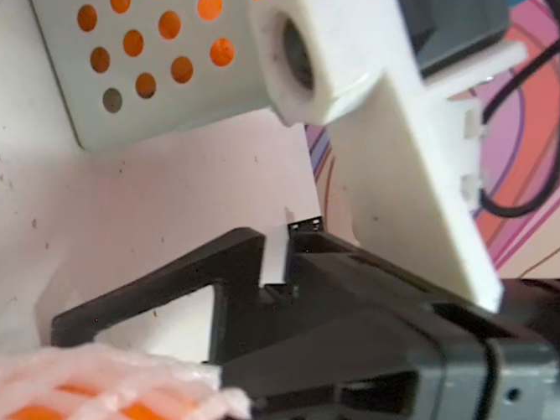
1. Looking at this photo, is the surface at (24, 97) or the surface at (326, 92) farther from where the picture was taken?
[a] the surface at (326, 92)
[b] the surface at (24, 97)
[b]
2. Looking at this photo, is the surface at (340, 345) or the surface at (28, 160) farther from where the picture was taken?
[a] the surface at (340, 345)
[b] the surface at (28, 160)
[b]
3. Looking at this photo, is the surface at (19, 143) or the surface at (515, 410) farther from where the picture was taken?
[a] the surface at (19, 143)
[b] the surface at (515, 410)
[a]
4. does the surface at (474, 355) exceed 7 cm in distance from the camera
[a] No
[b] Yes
[b]
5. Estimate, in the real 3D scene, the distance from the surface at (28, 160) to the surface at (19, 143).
0.7 cm
